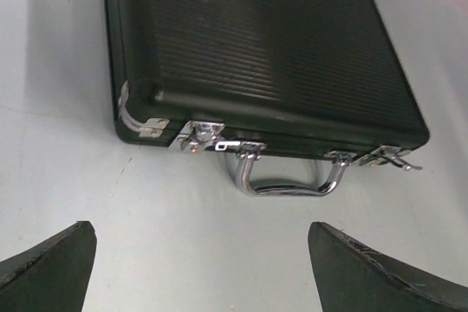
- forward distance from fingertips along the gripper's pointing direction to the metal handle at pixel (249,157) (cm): 11.8
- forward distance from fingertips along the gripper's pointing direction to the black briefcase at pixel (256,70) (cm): 15.6
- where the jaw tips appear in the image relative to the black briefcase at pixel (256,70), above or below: below
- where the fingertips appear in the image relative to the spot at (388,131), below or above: below
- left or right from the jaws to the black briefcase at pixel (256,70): right
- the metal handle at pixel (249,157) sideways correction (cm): right 3.7
